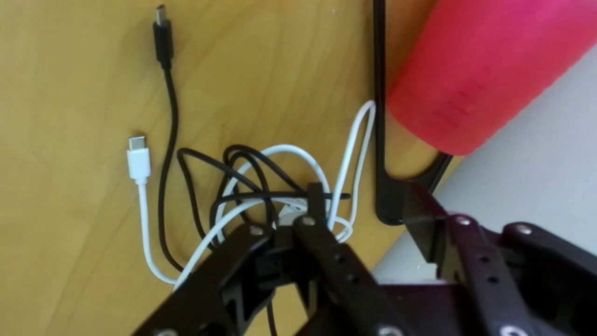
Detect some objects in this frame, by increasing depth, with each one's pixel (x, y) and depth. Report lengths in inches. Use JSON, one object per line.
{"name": "black USB cable", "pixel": [162, 30], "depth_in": 6.0}
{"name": "red plastic cup", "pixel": [474, 65], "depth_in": 6.5}
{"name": "white USB cable", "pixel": [138, 156], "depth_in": 7.2}
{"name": "black plastic frame", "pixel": [391, 192], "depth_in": 10.1}

